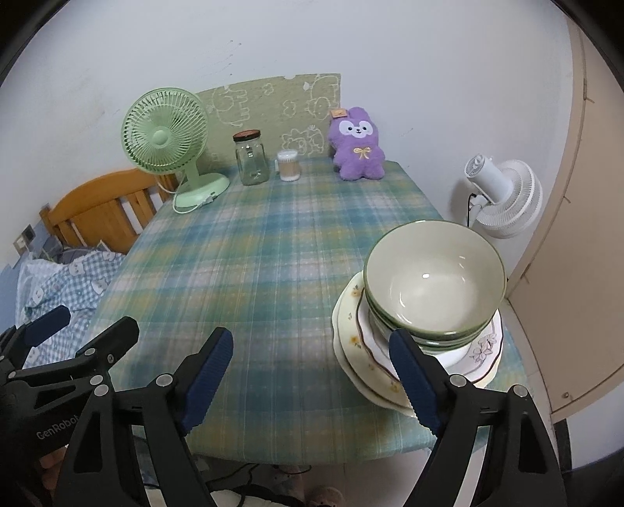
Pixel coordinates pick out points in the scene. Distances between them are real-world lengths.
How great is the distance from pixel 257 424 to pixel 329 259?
261 millimetres

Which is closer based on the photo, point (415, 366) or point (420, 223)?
point (415, 366)

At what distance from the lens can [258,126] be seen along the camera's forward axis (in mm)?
610

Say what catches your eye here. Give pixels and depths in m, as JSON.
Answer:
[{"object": "counter", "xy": [253, 273], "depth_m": 0.371}]

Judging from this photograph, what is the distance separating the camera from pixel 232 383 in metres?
0.246

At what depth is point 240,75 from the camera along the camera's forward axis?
0.491 m

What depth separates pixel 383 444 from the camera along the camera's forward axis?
0.613ft

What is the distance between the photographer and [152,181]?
0.657 metres

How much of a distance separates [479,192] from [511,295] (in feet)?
2.872

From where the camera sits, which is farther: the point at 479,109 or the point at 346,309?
the point at 479,109

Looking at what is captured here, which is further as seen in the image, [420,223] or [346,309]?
[346,309]

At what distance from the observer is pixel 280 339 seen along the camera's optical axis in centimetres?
28.8

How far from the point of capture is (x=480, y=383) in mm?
169

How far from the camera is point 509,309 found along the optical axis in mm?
1026

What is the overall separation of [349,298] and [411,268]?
84 mm

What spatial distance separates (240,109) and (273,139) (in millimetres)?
140

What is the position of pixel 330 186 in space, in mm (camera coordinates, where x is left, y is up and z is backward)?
(-48, 195, -563)

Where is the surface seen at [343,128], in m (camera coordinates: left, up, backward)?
(-0.086, 0.357, -0.547)
